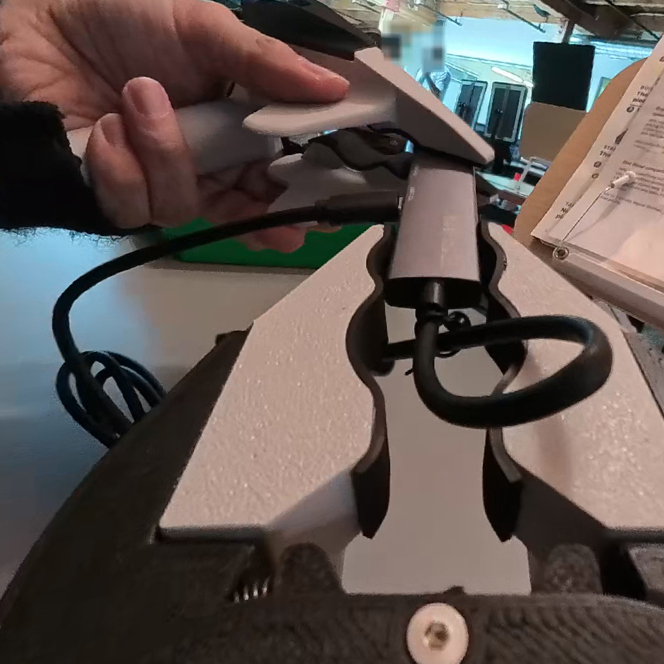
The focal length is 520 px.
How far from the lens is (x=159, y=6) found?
0.621ft

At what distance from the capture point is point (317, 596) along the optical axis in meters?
0.057

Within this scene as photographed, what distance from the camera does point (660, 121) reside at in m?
0.380

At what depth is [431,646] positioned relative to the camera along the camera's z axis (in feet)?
0.184

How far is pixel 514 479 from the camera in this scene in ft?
0.227

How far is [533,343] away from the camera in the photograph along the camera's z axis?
8.8cm

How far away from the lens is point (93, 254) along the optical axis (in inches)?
18.15

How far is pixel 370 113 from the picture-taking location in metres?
0.166

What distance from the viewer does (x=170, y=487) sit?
0.248 feet
